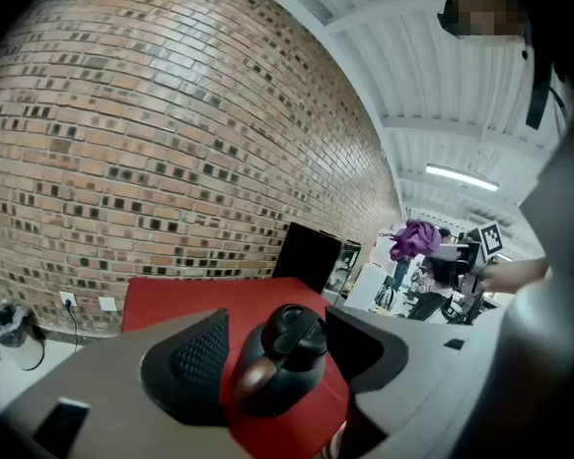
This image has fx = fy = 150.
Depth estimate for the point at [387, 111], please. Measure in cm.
164.5 cm
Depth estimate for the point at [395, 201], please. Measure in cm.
343.6 cm
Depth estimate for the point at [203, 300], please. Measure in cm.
41.2 cm
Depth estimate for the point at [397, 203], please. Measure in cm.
366.0 cm
